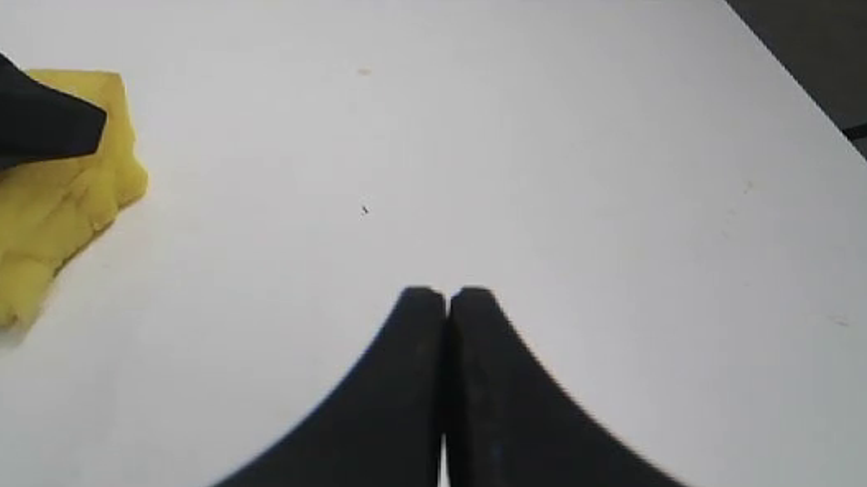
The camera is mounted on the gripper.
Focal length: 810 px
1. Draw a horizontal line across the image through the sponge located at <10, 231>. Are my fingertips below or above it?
below
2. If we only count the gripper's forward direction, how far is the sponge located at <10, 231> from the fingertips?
20.7 cm
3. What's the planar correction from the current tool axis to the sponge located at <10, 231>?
left 17.4 cm and down 7.1 cm
